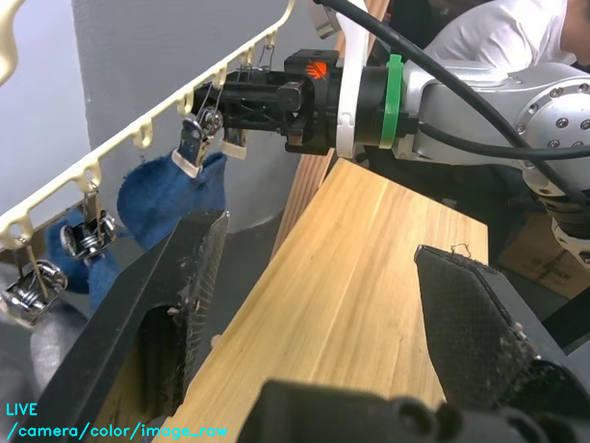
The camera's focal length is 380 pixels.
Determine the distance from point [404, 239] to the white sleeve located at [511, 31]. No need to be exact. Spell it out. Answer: twenty-seven inches
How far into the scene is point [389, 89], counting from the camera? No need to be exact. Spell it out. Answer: eight inches
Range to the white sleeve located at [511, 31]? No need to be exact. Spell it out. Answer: thirty-four inches
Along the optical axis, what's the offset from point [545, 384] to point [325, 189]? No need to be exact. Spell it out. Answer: twenty-one inches
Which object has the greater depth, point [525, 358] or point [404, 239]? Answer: point [404, 239]
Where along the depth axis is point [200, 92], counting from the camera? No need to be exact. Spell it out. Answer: eight inches
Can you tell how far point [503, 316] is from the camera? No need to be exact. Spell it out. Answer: three inches
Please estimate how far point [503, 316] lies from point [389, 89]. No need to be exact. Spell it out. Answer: seven inches
